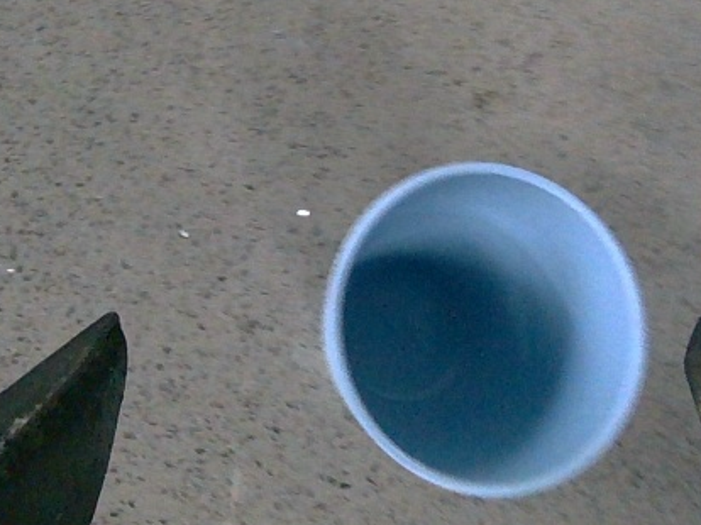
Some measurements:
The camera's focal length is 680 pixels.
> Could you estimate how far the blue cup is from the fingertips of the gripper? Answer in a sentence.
The gap from the gripper tips to the blue cup is around 12.3cm.
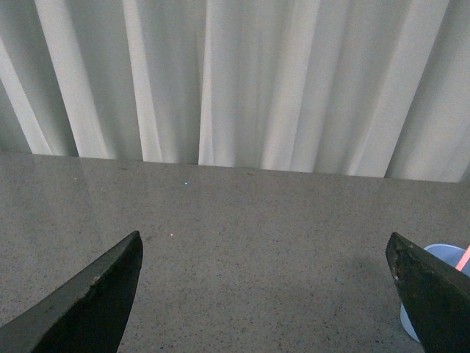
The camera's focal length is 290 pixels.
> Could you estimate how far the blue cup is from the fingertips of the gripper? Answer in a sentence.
The gap from the gripper tips to the blue cup is around 34.6cm.
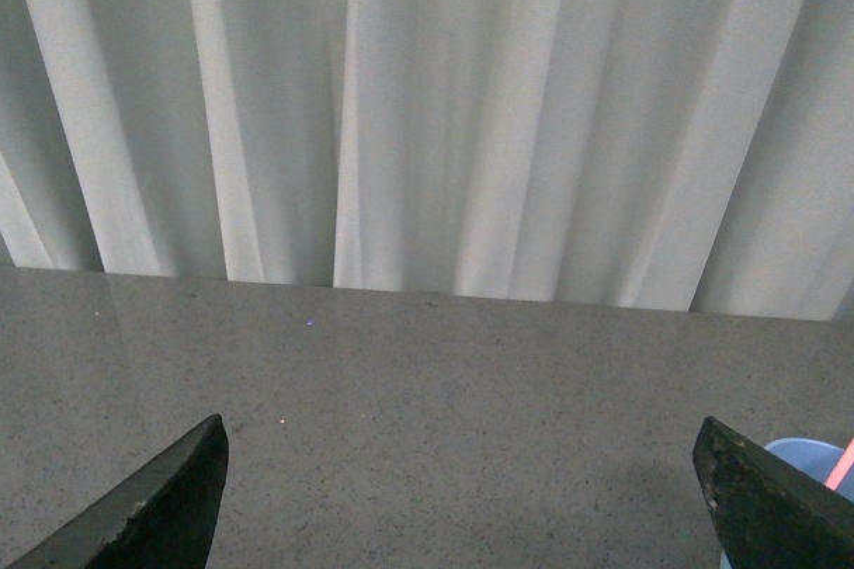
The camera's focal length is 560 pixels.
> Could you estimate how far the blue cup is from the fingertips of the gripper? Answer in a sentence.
The gap from the gripper tips to the blue cup is around 34.6cm.
